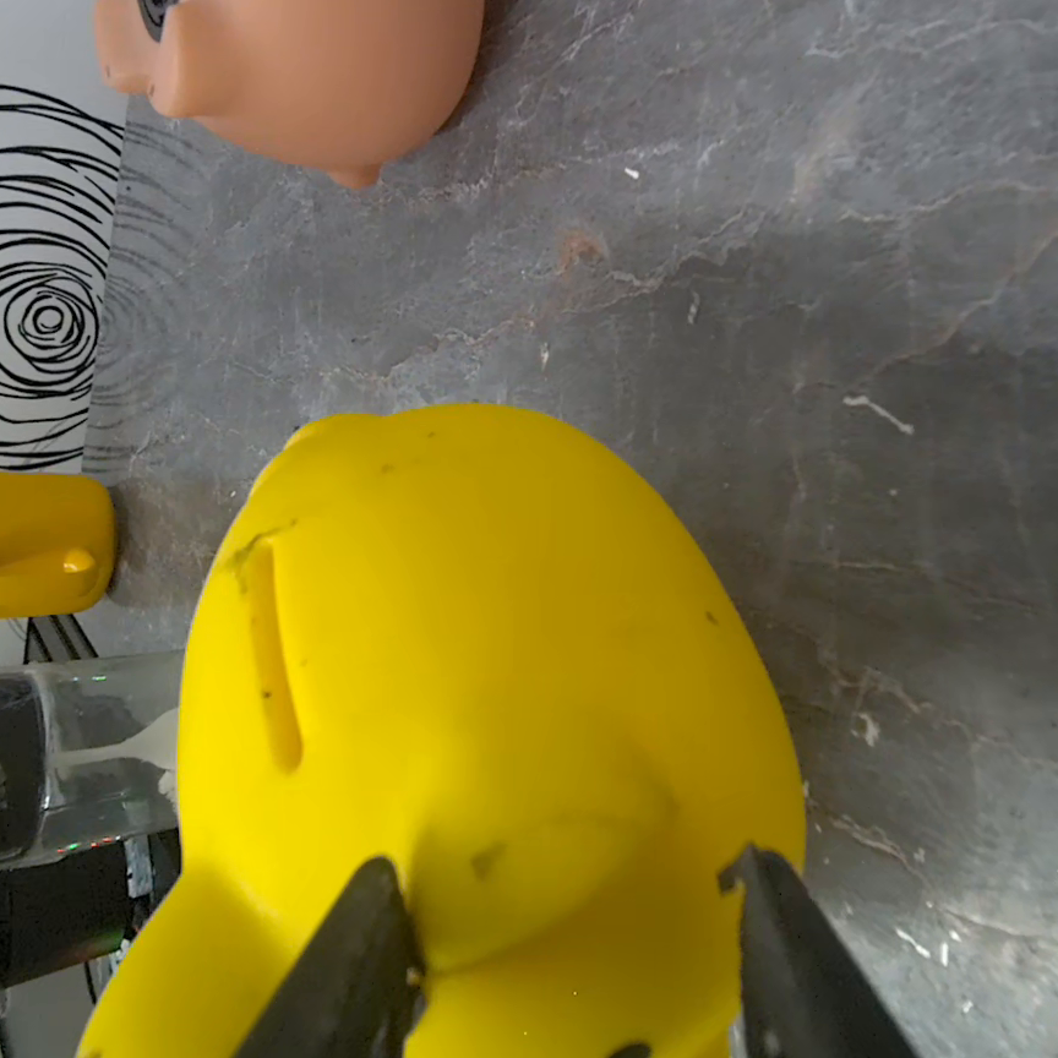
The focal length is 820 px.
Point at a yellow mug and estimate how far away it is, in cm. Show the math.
Position in the image: (4, 538)
Edges: (8, 472), (8, 617)
Apparent span = 617 - 472 = 145 px
Physical span ~ 8.0 cm
Distance from the camera = focal length * physical span / apparent span = 820 * 8.0 / 145 = 45.2 cm
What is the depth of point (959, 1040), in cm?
14.5
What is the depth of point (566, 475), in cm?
12.8
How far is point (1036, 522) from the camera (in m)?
0.14
